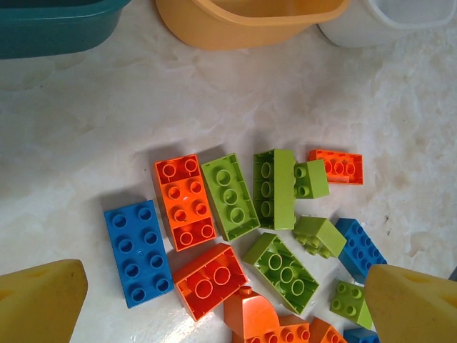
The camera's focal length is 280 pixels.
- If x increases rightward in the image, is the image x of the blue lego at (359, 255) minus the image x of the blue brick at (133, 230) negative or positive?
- Positive
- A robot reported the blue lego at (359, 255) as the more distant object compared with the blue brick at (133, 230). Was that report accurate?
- Yes
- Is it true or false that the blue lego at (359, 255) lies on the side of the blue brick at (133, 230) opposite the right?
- False
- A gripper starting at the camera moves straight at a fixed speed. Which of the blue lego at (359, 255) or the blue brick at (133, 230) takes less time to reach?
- The blue brick
